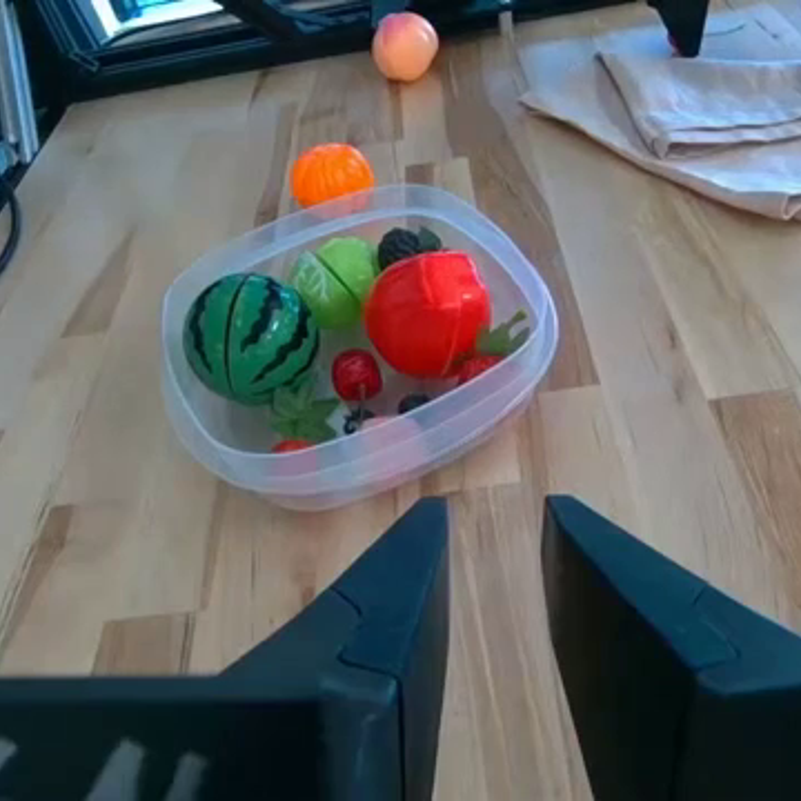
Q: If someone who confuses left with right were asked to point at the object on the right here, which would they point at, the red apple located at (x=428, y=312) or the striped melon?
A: The striped melon.
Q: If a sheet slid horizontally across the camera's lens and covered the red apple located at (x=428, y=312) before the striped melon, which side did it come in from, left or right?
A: Right.
